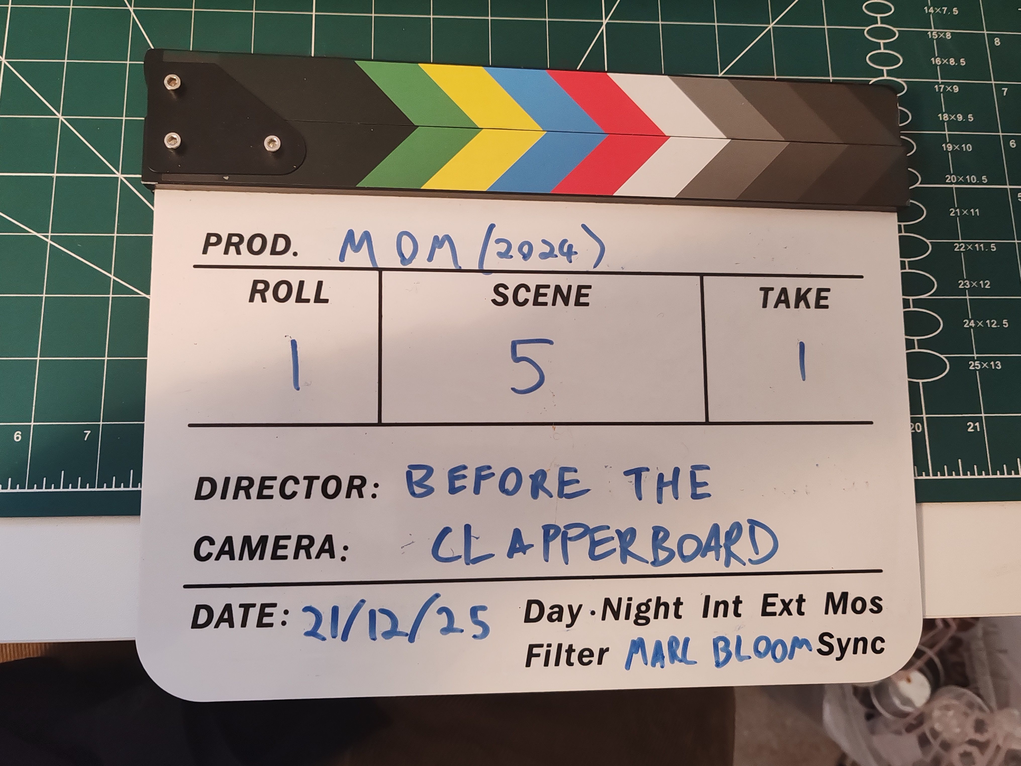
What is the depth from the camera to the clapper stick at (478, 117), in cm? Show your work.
Opposite edges: (146, 117), (901, 141)
Actual size across the line of sight ≈ 30.8 cm
Size in the image = √((901 - 146)² + (141 - 117)²) = 755 px
Focal length ≈ 800 px
Distance = focal length · actual size / size in the image = 800 · 30.8 / 755 = 32.6 cm
